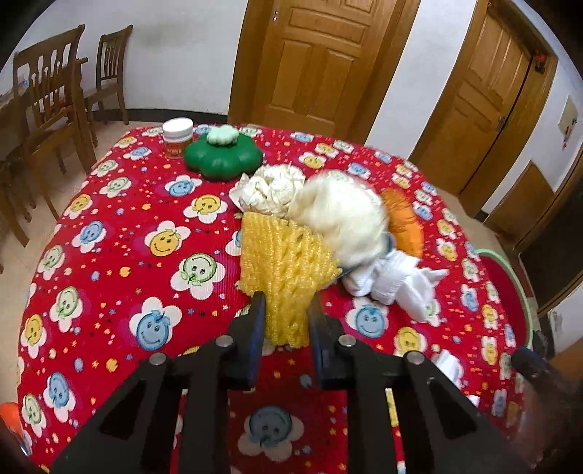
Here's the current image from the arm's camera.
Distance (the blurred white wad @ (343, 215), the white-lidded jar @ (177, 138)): 0.223 metres
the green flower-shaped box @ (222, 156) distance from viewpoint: 0.226 metres
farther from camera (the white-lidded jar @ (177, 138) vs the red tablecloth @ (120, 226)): the white-lidded jar
